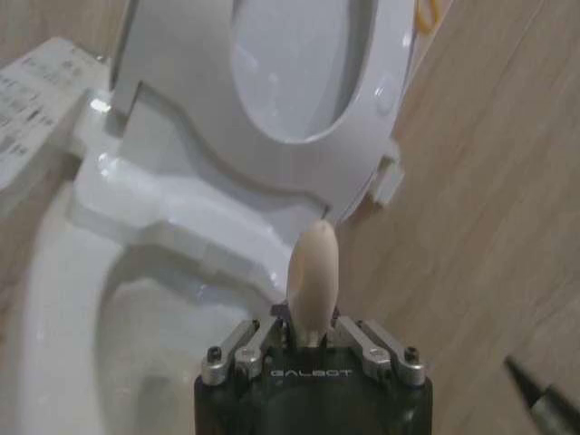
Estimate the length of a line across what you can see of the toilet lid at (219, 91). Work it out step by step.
Actual span ~ 38.0 cm
Endpoints: (117, 79), (395, 112)
Span in pixels = sqrt((395 - 117)**2 + (112 - 79)**2) = 280 px
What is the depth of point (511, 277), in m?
0.54
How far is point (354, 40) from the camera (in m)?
0.46
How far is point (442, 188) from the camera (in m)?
0.70
